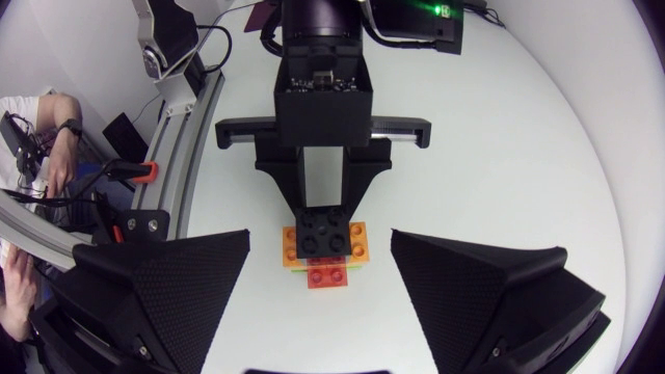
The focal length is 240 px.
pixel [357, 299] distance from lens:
21cm.
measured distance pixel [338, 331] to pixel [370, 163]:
17cm.
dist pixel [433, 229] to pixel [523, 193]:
17cm.
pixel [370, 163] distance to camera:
16cm.
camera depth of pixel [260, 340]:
19cm.
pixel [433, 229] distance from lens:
24cm.
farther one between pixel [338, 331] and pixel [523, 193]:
Pixel [523, 193].
